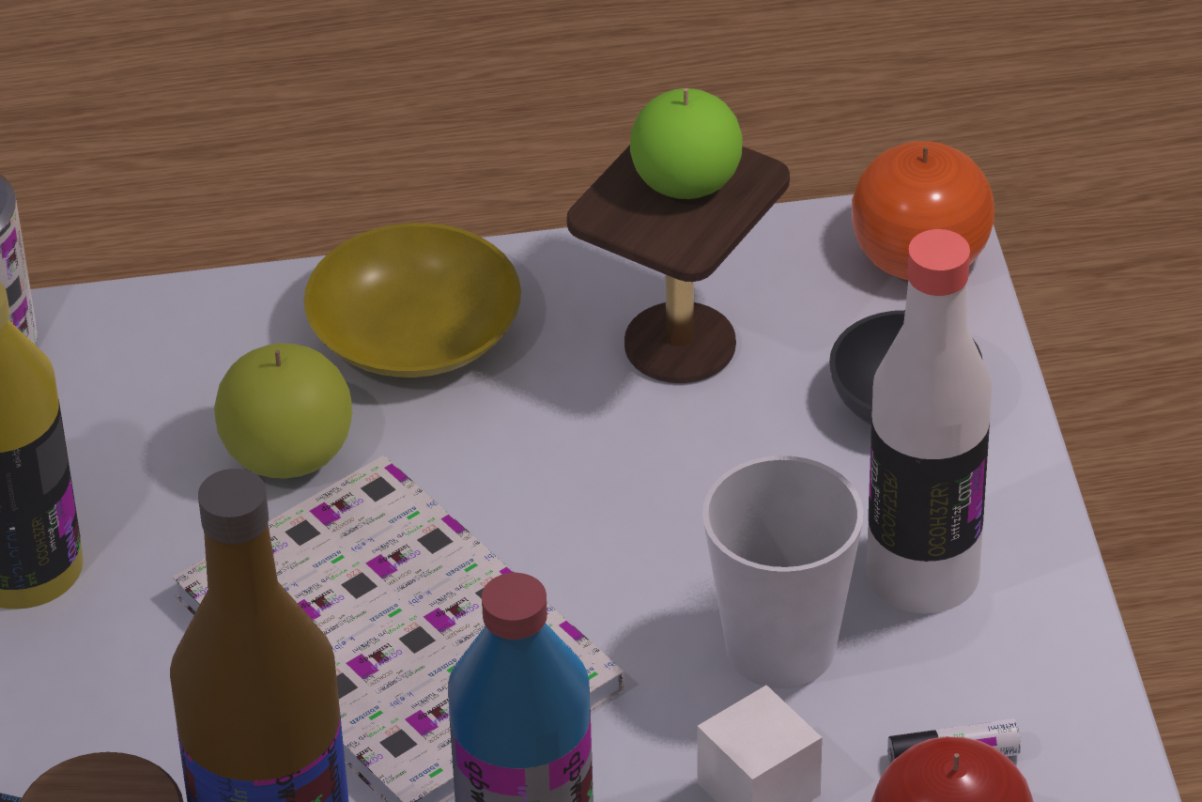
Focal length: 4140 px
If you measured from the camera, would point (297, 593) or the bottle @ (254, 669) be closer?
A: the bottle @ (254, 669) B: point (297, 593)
A
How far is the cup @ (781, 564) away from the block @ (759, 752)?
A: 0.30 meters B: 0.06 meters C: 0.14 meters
C
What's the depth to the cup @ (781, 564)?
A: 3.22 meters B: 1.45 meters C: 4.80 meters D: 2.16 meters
D
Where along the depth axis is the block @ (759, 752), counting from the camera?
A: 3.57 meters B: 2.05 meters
B
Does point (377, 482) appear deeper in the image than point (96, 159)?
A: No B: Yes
A
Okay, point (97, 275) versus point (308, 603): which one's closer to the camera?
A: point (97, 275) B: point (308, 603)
B
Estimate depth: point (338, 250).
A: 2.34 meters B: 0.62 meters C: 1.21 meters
A
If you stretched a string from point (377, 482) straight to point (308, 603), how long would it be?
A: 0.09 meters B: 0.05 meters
A
